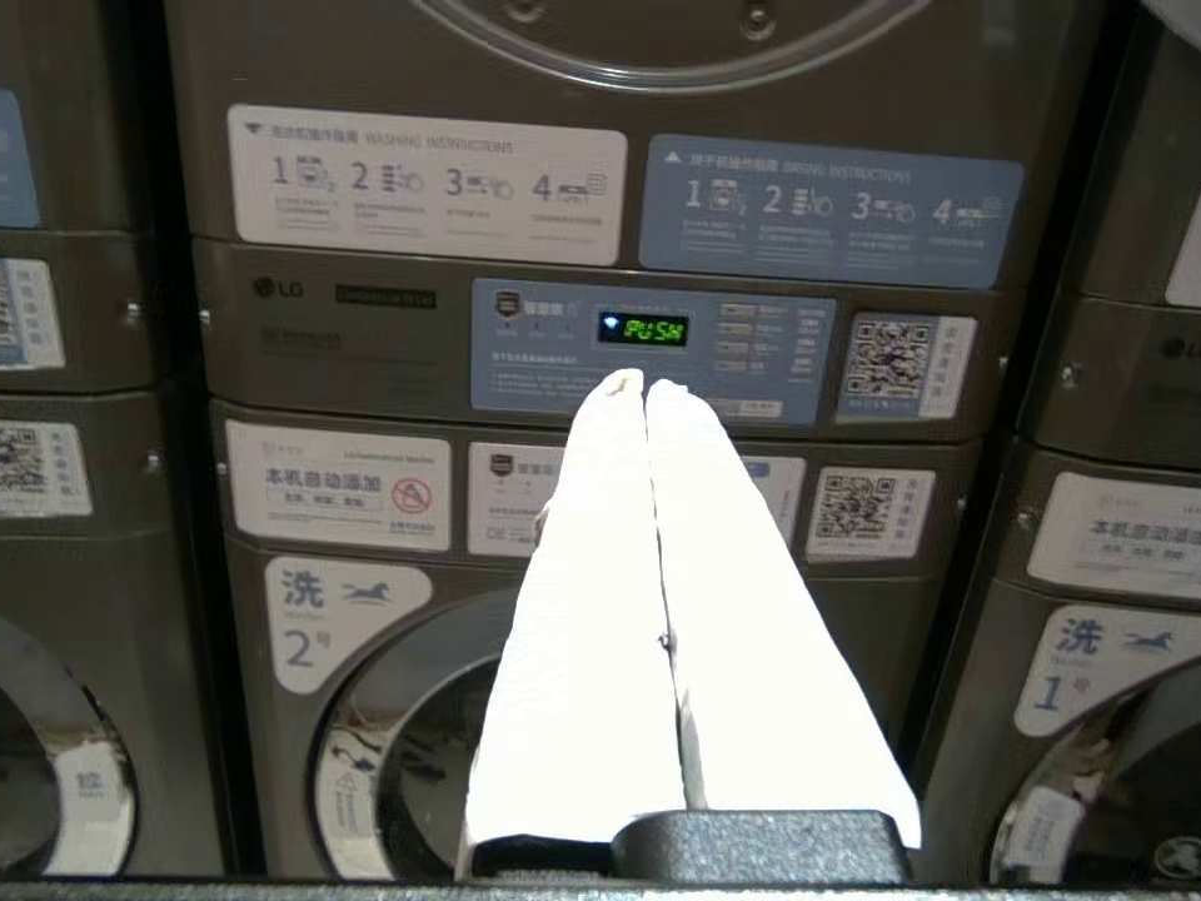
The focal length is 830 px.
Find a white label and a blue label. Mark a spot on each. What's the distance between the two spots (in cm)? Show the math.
White label: pixel (353, 179), depth ≈ 59.5 cm
Blue label: pixel (787, 210), depth ≈ 60.8 cm
Difference across the image ≈ 31.6 cm
Depth difference = 60.8 - 59.5 = 1.3 cm
Straight-line distance = sqrt(difference across the image^2 + depth difference^2) = sqrt(31.6^2 + 1.3^2) = 31.6 cm
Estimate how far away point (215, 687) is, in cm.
83.4
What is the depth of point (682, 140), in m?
0.585
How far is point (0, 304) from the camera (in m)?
0.640
